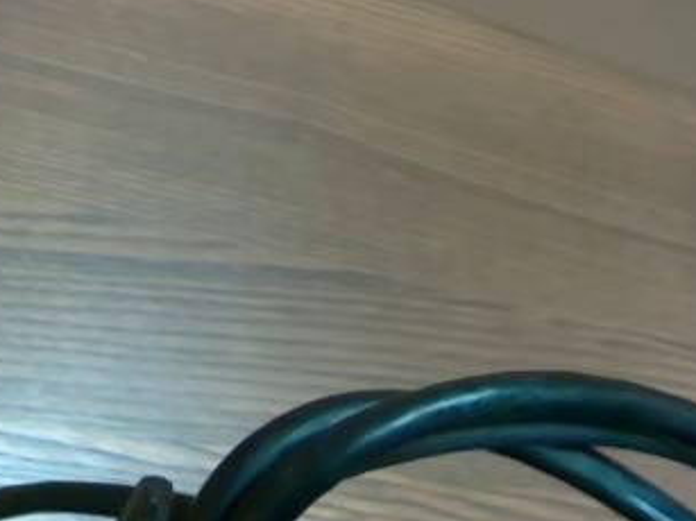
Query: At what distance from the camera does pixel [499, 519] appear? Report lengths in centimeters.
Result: 43.4
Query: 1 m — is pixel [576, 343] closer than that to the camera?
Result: yes
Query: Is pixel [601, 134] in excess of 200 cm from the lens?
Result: no
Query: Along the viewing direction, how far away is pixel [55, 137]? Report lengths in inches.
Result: 15.8
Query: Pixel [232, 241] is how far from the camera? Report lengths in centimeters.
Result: 42.7
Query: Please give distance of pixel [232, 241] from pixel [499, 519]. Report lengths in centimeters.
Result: 21.9
